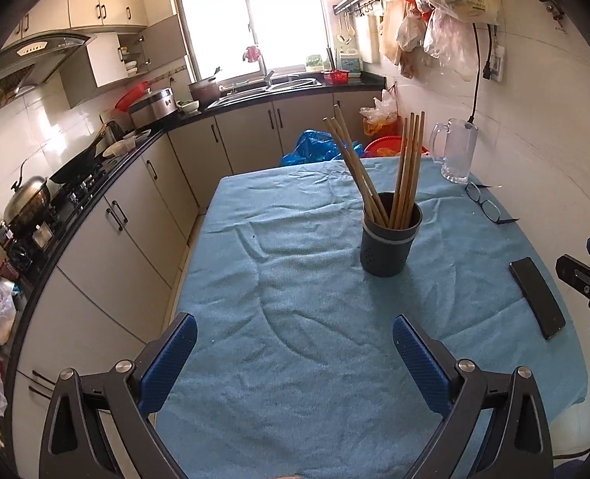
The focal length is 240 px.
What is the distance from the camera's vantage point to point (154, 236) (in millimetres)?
1127

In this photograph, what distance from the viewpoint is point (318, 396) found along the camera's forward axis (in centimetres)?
22.8

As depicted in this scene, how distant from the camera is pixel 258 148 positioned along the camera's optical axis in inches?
56.95

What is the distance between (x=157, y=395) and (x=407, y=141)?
0.35m

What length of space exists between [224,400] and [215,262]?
0.24 metres

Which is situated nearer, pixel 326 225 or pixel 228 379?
pixel 228 379

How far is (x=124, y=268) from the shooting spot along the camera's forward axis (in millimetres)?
850

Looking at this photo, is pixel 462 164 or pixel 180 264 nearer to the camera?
pixel 462 164

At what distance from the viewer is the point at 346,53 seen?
131.7 centimetres

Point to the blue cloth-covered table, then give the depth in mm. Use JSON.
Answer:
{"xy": [289, 298], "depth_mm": 331}

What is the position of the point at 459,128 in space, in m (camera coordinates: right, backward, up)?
(0.375, -0.403, 0.257)

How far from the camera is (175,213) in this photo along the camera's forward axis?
139.4 centimetres

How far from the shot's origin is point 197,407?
22.4cm

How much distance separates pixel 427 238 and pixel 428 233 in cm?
1.2

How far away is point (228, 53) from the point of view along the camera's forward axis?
1428 mm

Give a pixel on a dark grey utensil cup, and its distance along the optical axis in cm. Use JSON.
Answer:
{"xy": [389, 241], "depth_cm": 28.0}

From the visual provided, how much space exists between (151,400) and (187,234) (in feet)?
5.34

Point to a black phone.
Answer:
[536,302]

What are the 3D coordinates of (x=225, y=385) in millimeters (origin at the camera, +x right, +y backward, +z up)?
(-88, -247, -181)

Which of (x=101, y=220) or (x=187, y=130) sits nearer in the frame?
(x=101, y=220)
